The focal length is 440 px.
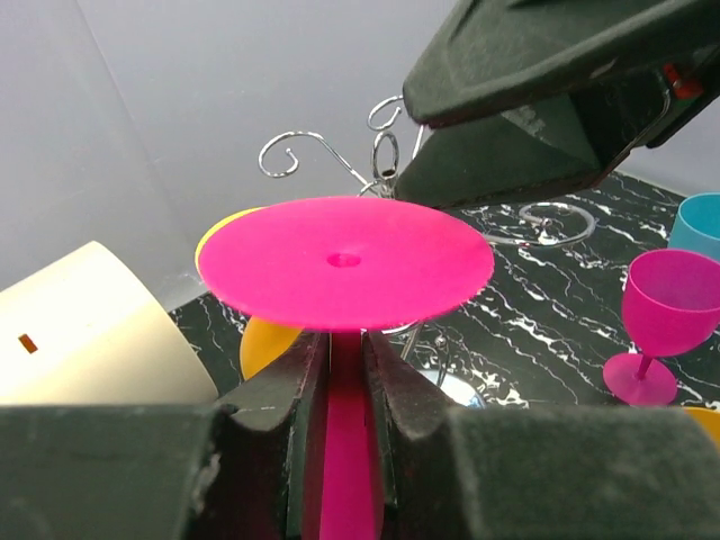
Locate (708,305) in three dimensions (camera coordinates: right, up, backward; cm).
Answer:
(33.1, -3.0, -40.4)

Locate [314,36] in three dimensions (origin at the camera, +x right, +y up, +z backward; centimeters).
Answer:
(-5.9, 37.2, -68.8)

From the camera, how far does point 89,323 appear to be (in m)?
0.41

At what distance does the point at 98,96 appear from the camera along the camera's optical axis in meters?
0.58

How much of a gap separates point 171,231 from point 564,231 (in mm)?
643

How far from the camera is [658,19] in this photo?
3.46 inches

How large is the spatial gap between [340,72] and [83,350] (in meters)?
0.58

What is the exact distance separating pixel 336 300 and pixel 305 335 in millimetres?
36

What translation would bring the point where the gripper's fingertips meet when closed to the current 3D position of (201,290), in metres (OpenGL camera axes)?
(-0.263, -0.013, -0.629)

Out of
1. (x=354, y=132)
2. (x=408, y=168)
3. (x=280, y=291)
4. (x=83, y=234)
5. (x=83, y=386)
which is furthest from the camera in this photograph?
(x=354, y=132)

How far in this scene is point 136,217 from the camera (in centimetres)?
68.3

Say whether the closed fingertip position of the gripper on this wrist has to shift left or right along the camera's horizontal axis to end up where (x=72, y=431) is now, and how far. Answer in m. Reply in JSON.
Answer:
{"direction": "left", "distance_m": 0.019}

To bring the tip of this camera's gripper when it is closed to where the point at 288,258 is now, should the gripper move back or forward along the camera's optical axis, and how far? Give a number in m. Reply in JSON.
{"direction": "back", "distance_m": 0.041}

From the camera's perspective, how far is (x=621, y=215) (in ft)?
2.35

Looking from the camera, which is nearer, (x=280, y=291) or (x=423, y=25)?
(x=280, y=291)

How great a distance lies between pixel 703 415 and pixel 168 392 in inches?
18.19

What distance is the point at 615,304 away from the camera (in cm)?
59.1

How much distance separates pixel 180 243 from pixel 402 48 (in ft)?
1.69

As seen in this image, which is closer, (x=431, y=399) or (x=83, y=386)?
(x=431, y=399)

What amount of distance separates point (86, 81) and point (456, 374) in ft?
2.00

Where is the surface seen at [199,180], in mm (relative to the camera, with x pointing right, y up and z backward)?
(-245, 148, -706)

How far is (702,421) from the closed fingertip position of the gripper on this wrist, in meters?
0.31

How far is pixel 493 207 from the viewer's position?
796 millimetres

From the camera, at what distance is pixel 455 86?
0.10 meters

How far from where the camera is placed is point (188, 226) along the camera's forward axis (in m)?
0.73

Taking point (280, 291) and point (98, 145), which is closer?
point (280, 291)

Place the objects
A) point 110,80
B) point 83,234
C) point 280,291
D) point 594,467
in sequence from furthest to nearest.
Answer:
1. point 83,234
2. point 110,80
3. point 280,291
4. point 594,467
